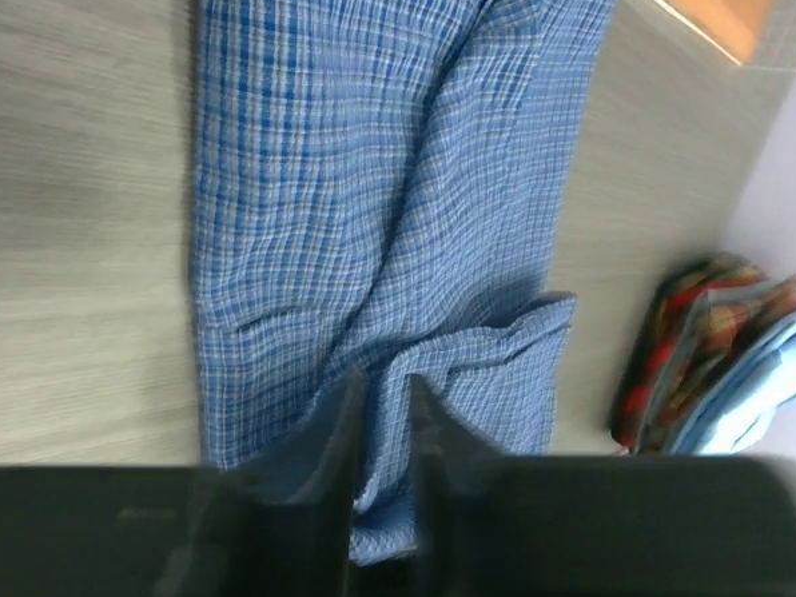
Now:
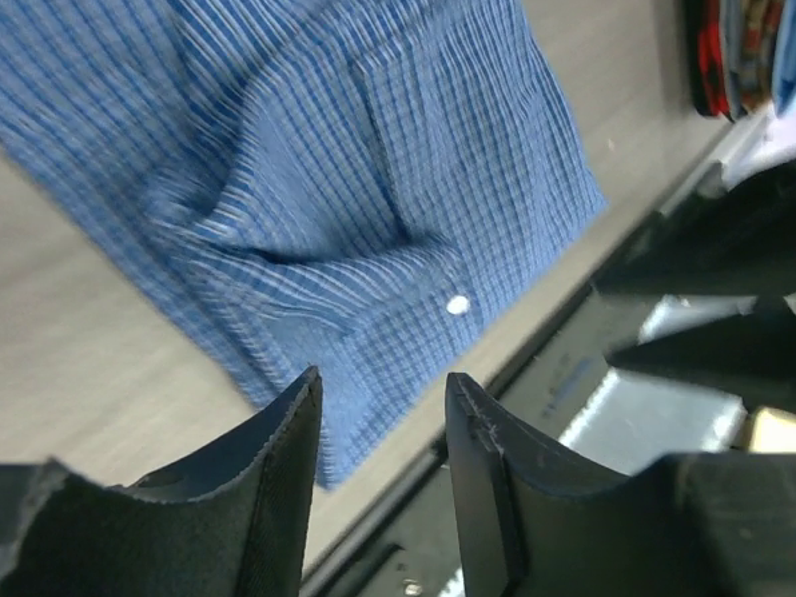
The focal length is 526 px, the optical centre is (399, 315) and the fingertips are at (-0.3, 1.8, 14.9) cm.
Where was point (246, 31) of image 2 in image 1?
[404, 325]
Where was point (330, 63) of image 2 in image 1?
[443, 364]
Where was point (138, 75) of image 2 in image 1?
[311, 320]
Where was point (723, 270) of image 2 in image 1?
out of view
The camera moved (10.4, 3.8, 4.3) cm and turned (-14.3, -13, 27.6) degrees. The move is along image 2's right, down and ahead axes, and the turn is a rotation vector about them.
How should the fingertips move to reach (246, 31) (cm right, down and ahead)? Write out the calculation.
Match in image 1: (404, 325)
Lens distortion: small
Corrected for the turn = (404, 325) rotated by (14.3, 13, -27.6) degrees = (495, 161)
Disparity in x = 495 − 246 = 249 px
Pixels from centre = 495 − 399 = 96 px
Depth = (focal length × move right − pixels from centre × move ahead) / disparity = (526 × 10.4 − 96 × 4.3) / 249 = (5470.4 − 412.8) / 249 = 5057.6 / 249 = 20.3 cm
Right of the camera ≈ -6.0 cm
Down from the camera ≈ -11.1 cm
Offset = (right, down, depth) − fingertips = (-6.0, -11.1, 20.3) − (-0.3, 1.8, 14.9) = (-5.7, -12.9, 5.4) cm
Would closing now pinch that exact spot? no
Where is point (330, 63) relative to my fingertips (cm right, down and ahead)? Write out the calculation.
Match in image 1: (443, 364)
Lens distortion: small
Corrected for the turn = (443, 364) rotated by (14.3, 13, -27.6) degrees = (552, 178)
Disparity in x = 552 − 330 = 222 px
Pixels from centre = 552 − 399 = 153 px
Depth = (focal length × move right − pixels from centre × move ahead) / disparity = (526 × 10.4 − 153 × 4.3) / 222 = (5470.4 − 657.9) / 222 = 4812.5 / 222 = 21.7 cm
Right of the camera = (x − centre x) × depth / focal length = (330 − 399) × 21.7 / 526 = -2.8 cm
Down from the camera = (y − centre y) × depth / focal length = (63 − 315) × 21.7 / 526 = -10.4 cm
Offset = (right, down, depth) − fingertips = (-2.8, -10.4, 21.7) − (-0.3, 1.8, 14.9) = (-2.5, -12.2, 6.8) cm
Would closing now pinch that exact spot? no
